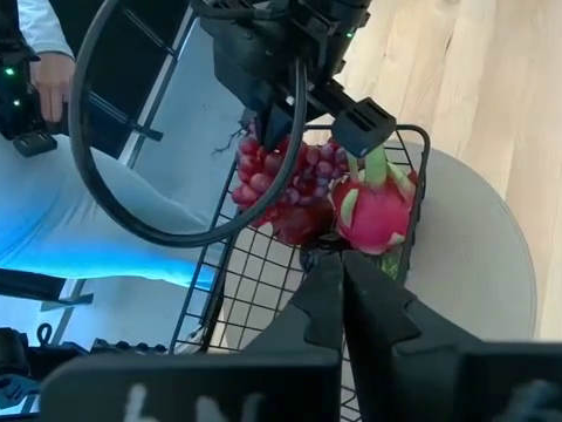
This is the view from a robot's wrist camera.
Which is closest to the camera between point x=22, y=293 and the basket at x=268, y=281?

the basket at x=268, y=281

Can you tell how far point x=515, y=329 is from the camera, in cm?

34.9 centimetres

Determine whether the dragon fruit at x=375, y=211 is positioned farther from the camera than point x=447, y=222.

no

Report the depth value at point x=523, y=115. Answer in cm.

41.7 centimetres

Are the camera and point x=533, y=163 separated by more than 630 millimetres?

no

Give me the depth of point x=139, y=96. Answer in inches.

88.3 inches

